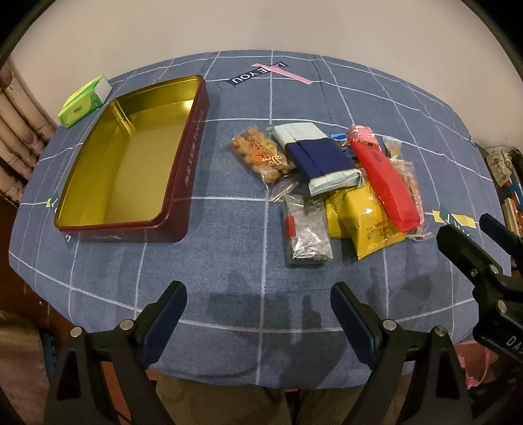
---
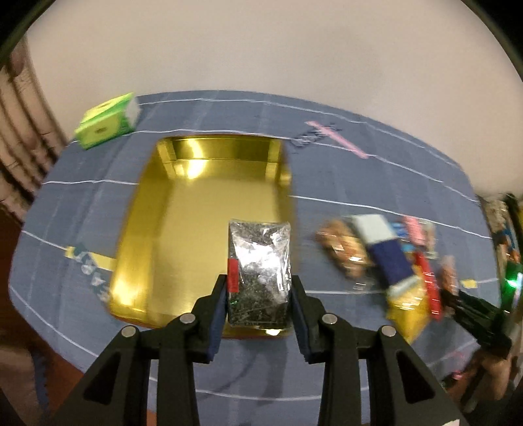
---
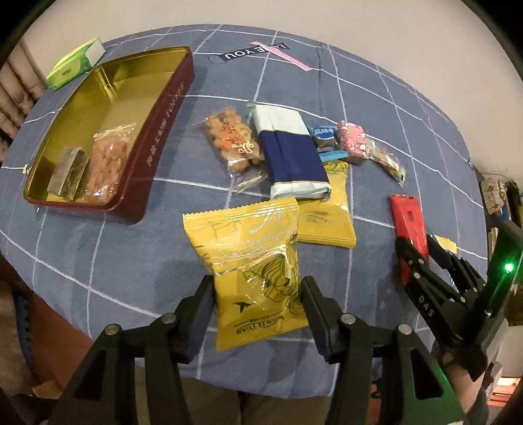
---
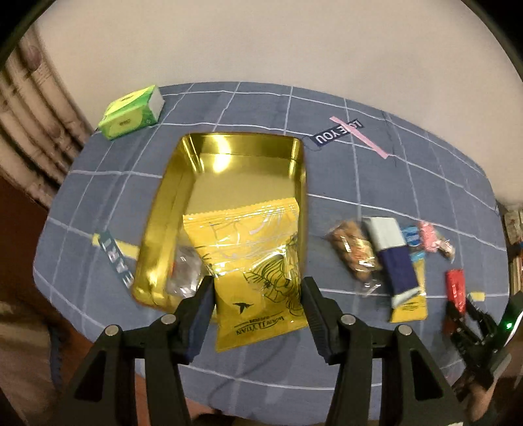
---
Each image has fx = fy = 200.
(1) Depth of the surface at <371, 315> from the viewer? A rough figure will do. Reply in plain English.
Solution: Judging by eye, the surface at <371, 315> is 0.21 m from the camera.
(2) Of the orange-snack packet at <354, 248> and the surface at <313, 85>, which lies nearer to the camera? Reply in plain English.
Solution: Measured from the camera, the closer of the orange-snack packet at <354, 248> and the surface at <313, 85> is the orange-snack packet at <354, 248>.
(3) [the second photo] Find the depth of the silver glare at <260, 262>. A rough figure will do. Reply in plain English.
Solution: The silver glare at <260, 262> appears at a camera distance of 0.11 m.
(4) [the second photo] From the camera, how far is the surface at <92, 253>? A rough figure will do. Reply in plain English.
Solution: Measured from the camera, the surface at <92, 253> is 0.21 m away.
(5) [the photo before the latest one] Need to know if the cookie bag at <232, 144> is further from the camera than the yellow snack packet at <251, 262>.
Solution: yes
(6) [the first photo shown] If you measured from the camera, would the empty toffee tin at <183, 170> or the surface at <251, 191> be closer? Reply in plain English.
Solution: When the empty toffee tin at <183, 170> and the surface at <251, 191> are compared by distance to the camera, the closer is the empty toffee tin at <183, 170>.
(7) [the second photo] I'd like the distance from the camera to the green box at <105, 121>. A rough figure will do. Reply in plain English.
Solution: Looking through the camera, the green box at <105, 121> is about 0.27 m away.
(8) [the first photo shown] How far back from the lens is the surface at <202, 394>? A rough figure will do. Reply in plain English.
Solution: The surface at <202, 394> appears at a camera distance of 0.13 m.
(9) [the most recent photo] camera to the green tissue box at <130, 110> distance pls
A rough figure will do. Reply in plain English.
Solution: The z-distance from the camera to the green tissue box at <130, 110> is 0.29 m.
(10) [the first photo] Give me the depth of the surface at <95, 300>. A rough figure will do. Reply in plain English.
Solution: The z-distance from the camera to the surface at <95, 300> is 0.16 m.
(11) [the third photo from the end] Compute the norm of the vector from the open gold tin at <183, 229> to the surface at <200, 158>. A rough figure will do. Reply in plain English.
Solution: distance from the open gold tin at <183, 229> to the surface at <200, 158> is roughly 0.12 m
